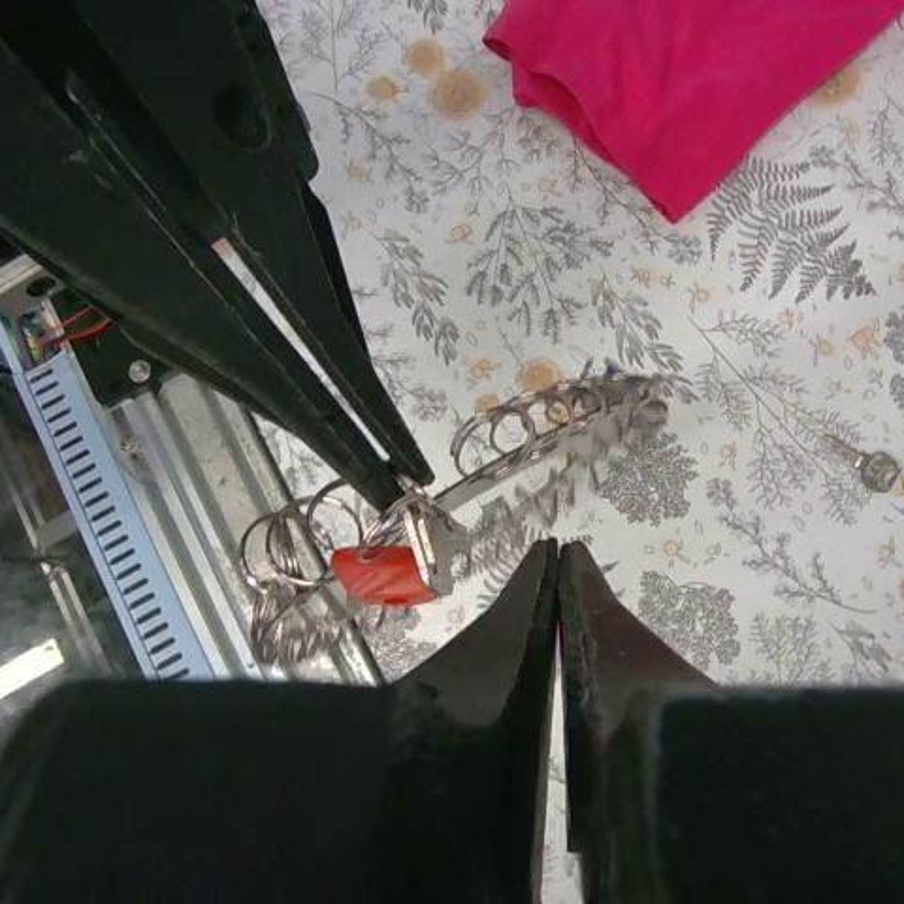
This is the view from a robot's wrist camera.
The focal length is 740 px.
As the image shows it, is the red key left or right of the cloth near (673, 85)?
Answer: left
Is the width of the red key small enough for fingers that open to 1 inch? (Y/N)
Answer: Y.
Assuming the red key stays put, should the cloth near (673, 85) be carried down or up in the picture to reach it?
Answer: down
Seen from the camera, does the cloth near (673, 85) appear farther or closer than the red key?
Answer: farther
